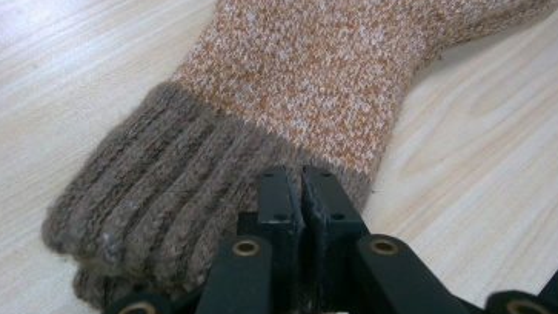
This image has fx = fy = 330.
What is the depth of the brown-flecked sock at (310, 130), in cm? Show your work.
Actual span ≈ 9.0 cm
Edge pixels: (207, 29), (368, 186)
Span in the image = sqrt((368 - 207)^2 + (186 - 29)^2) = 225 px
Distance = focal length * actual span / span in the image = 330 * 9.0 / 225 = 13.2 cm
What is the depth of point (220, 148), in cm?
11.2
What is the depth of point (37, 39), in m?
0.158
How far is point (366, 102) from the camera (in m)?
0.135
